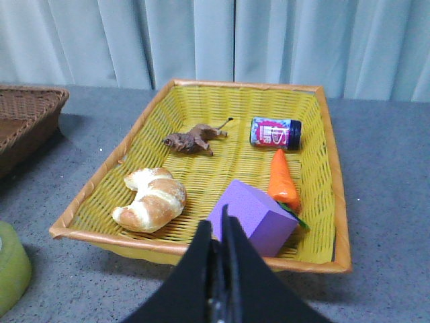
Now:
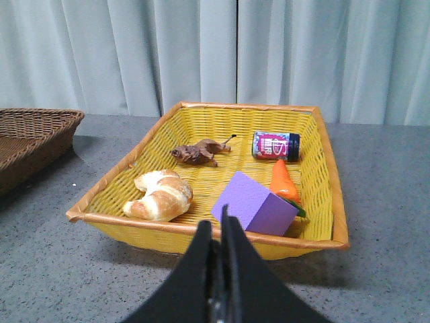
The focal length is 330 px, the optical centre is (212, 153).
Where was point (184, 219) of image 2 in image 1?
[178, 221]
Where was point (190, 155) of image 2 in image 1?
[184, 144]
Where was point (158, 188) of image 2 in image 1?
[149, 192]
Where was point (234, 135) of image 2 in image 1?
[230, 118]
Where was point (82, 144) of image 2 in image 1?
[70, 125]
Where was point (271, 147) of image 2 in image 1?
[270, 136]
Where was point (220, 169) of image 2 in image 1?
[216, 159]
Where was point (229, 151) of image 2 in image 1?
[225, 137]
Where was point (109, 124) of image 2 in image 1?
[98, 99]
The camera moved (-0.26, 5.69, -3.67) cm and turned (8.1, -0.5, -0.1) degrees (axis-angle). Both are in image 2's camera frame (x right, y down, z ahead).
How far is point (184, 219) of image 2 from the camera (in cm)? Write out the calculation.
Same point in image 1: (178, 221)
Lens distortion: small
Corrected for the turn = (178, 221) rotated by (-8.1, 0.5, 0.1) degrees = (179, 271)
Shift in y = 271 - 219 = 52 px
Pixels from centre = 271 - 153 = 118 px
Depth = (focal length * move down - pixels from centre * move ahead) / shift = (330 * 5.69 - 118 * (-3.67)) / 52 = (1877.7 - (-433.06)) / 52 = 2310.76 / 52 = 44.4 cm
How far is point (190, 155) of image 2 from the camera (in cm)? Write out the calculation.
Same point in image 1: (184, 144)
Lens distortion: small
Corrected for the turn = (184, 144) rotated by (-8.1, 0.5, 0.1) degrees = (187, 191)
Shift in y = 191 - 155 = 36 px
Pixels from centre = 191 - 153 = 38 px
Depth = (focal length * move down - pixels from centre * move ahead) / shift = (330 * 5.69 - 38 * (-3.67)) / 36 = (1877.7 - (-139.46)) / 36 = 2017.16 / 36 = 56.0 cm
